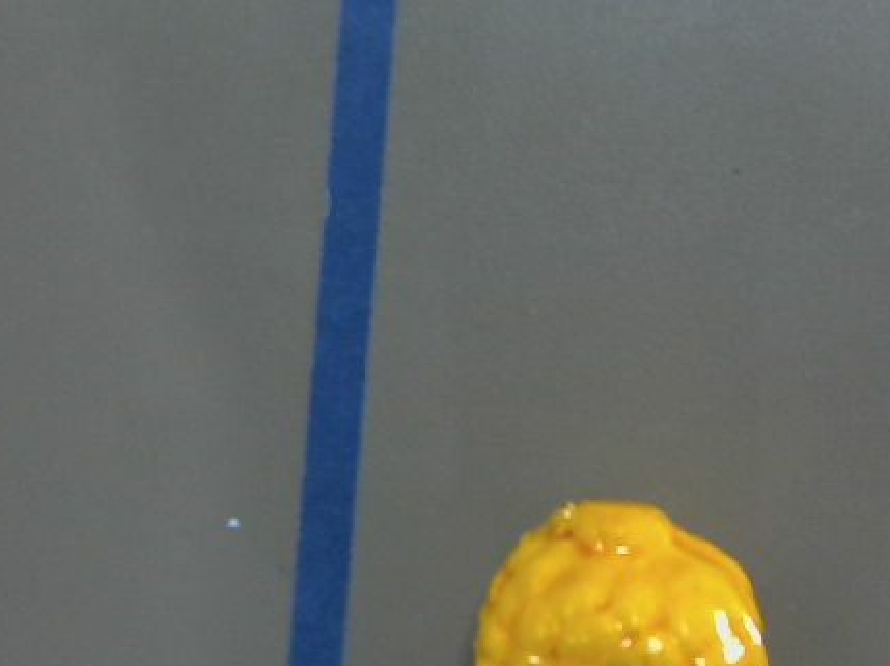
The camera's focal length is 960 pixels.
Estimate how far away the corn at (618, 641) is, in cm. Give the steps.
True size ≈ 4.3 cm
Edge pixels: (478, 641), (762, 641)
Apparent size = 762 − 478 = 284 px
Depth = focal length × true size / apparent size = 960 × 4.3 / 284 = 14.5 cm
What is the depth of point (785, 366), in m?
0.178
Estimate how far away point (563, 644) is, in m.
0.139
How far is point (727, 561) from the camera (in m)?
0.155
